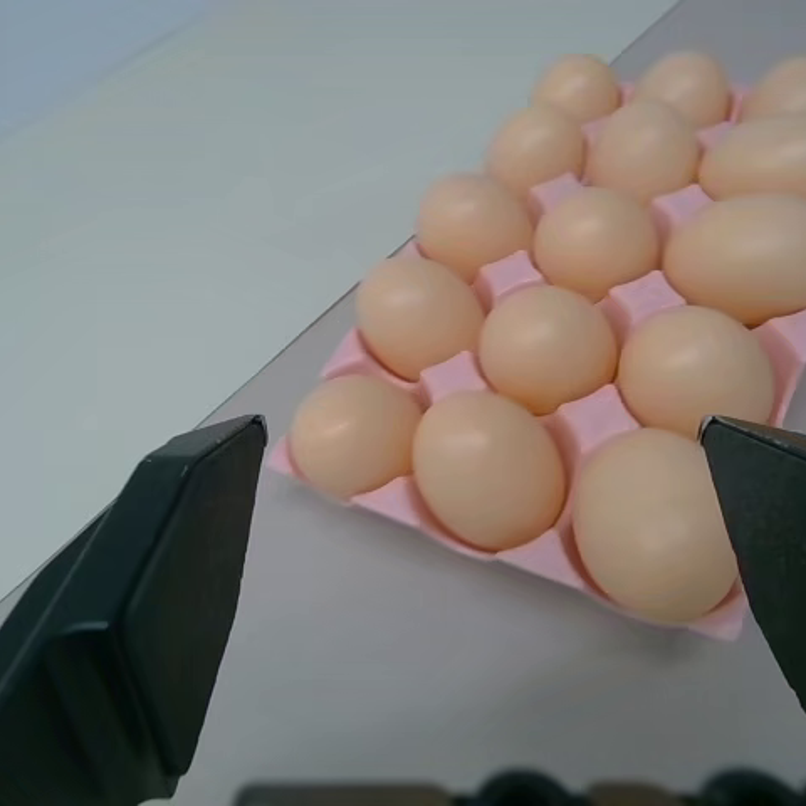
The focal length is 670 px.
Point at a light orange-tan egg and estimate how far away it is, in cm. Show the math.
Position in the image: (694, 365)
Edges: (618, 387), (765, 355)
Size in pixels = √((765 - 618)² + (387 - 355)²) = 150 px
Physical size ≈ 4.1 cm
Distance = focal length × physical size / size in pixels = 670 × 4.1 / 150 = 18.3 cm
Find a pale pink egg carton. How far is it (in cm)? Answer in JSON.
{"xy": [593, 418], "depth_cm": 18.2}
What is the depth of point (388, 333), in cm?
21.3
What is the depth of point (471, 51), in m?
0.41
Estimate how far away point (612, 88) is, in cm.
27.9
